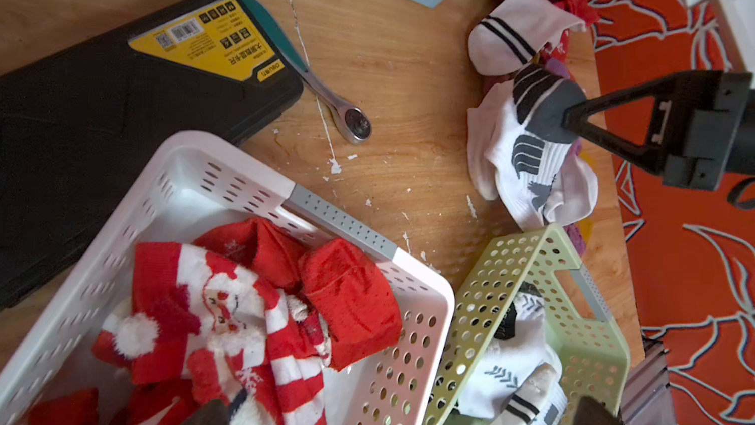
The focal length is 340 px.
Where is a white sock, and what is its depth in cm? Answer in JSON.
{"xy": [508, 36], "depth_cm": 40.0}
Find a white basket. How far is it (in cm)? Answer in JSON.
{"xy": [200, 187], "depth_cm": 22.8}
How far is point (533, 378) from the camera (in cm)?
32.2
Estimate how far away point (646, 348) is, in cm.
65.1
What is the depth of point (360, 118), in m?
0.31
